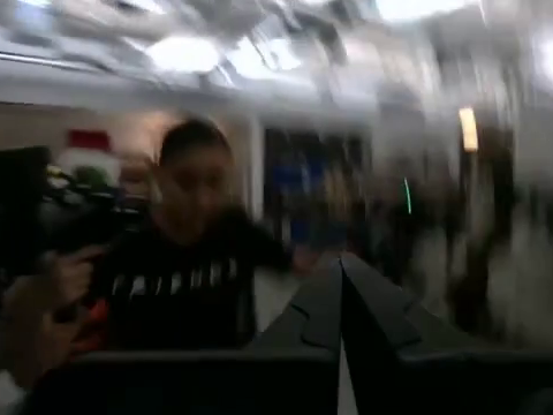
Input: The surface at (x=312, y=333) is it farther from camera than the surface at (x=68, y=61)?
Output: No
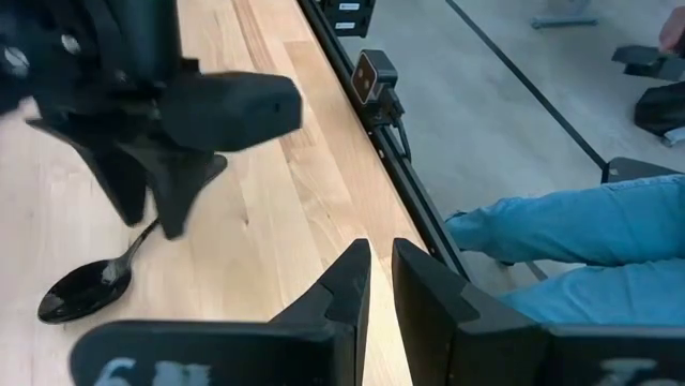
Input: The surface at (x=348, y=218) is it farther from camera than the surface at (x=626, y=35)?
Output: No
